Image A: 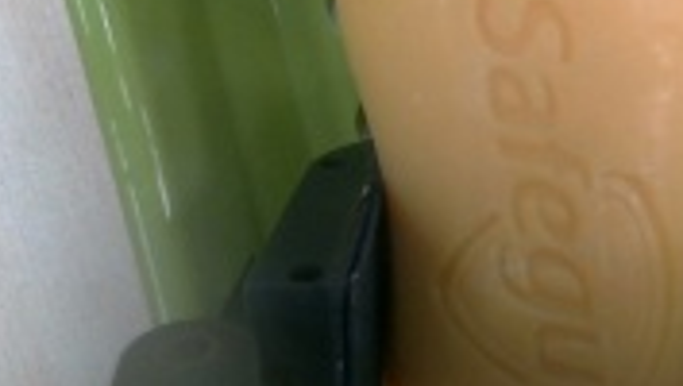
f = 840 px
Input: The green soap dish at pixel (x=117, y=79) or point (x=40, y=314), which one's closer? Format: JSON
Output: {"estimate": "green soap dish at pixel (x=117, y=79)"}
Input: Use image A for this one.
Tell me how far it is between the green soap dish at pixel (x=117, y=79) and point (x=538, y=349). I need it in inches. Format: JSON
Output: {"estimate_in": 2.2}
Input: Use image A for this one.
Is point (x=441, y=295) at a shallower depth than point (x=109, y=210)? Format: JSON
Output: {"estimate": true}
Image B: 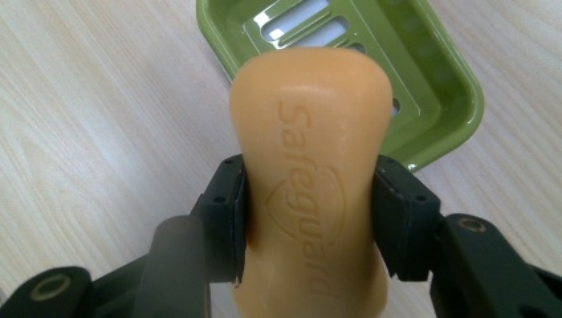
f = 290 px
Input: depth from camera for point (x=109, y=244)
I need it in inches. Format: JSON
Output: {"estimate_in": 7.1}
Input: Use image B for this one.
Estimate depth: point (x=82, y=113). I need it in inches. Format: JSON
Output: {"estimate_in": 7.1}
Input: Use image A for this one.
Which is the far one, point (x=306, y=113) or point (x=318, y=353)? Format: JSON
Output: {"estimate": "point (x=306, y=113)"}
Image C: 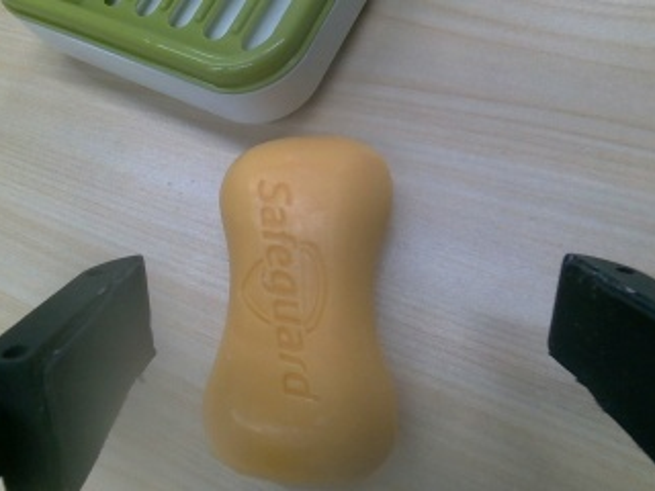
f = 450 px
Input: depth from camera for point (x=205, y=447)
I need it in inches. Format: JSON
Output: {"estimate_in": 5.4}
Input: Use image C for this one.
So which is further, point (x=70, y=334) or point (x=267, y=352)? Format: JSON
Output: {"estimate": "point (x=267, y=352)"}
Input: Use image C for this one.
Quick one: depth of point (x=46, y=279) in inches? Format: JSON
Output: {"estimate_in": 6.3}
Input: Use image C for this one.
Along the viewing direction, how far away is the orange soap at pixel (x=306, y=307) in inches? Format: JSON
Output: {"estimate_in": 4.4}
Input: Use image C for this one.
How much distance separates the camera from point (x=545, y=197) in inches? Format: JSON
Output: {"estimate_in": 5.4}
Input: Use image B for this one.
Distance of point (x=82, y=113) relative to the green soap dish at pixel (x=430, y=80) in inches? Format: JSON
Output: {"estimate_in": 8.0}
